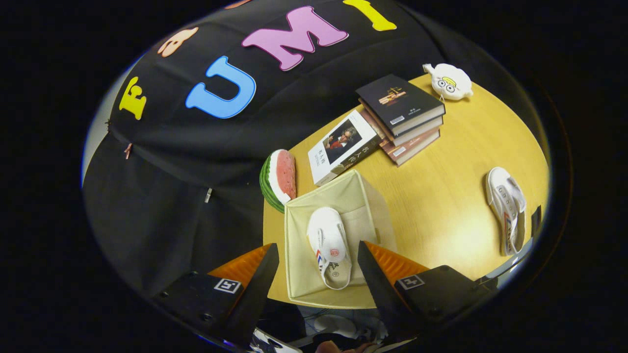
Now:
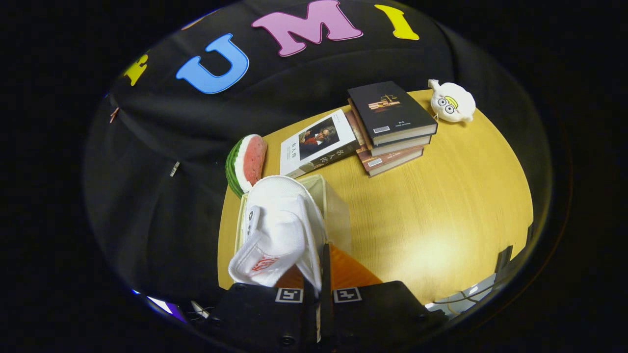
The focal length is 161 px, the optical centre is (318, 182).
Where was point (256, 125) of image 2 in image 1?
[280, 140]
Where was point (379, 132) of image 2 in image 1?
[395, 123]
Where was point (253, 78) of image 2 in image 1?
[264, 96]
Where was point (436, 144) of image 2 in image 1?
[449, 123]
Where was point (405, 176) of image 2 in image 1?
[431, 159]
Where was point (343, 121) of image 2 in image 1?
[360, 120]
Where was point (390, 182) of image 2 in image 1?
[418, 166]
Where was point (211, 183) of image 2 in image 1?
[247, 203]
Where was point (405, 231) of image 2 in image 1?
[442, 210]
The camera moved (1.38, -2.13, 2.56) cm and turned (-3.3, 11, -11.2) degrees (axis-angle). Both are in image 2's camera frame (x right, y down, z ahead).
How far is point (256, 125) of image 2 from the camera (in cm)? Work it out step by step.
Same point in image 1: (280, 140)
Lens distortion: too large to triangulate
Depth by eye ~ 73.0 cm
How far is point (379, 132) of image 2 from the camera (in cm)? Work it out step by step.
Same point in image 1: (395, 123)
Lens distortion: too large to triangulate
Depth by eye ~ 31.0 cm
